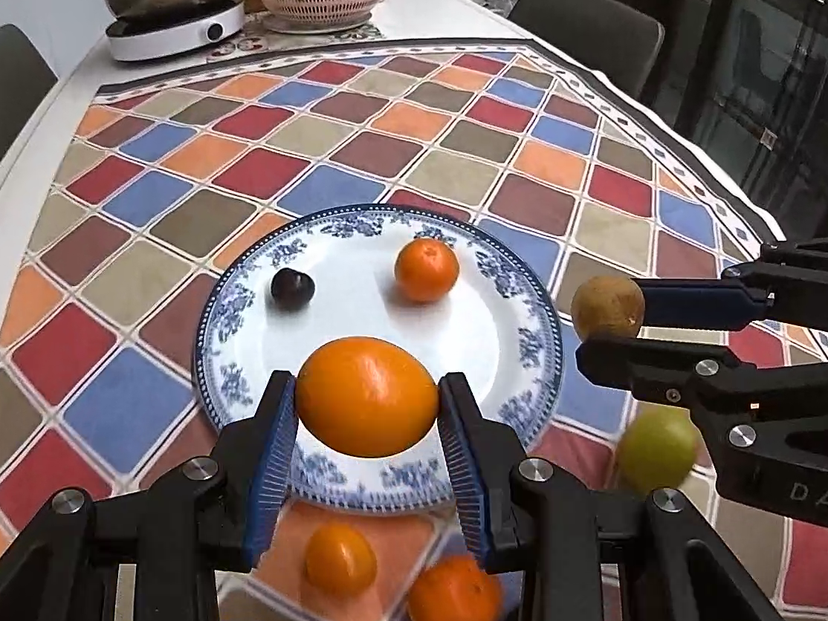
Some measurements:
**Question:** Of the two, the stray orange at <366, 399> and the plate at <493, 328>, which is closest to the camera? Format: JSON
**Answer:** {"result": "stray orange"}

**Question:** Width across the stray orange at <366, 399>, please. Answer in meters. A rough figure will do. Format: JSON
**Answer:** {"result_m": 0.04}

